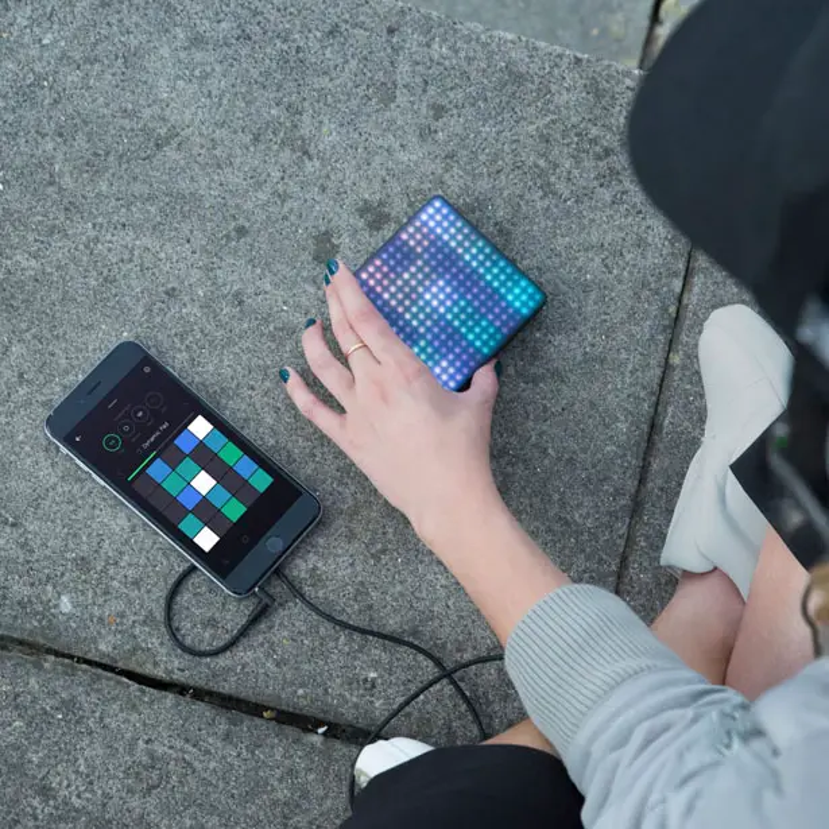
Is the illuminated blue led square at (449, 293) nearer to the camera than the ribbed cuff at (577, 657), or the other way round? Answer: ribbed cuff
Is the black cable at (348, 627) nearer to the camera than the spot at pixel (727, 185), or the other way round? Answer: spot at pixel (727, 185)
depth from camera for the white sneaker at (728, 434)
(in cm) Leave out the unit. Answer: 82.2
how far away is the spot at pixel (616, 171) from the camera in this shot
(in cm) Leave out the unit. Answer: 87.9
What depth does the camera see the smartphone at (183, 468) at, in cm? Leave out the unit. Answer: 83.0
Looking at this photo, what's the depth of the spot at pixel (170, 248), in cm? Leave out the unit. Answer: 86.7
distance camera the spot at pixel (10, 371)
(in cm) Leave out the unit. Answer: 85.9
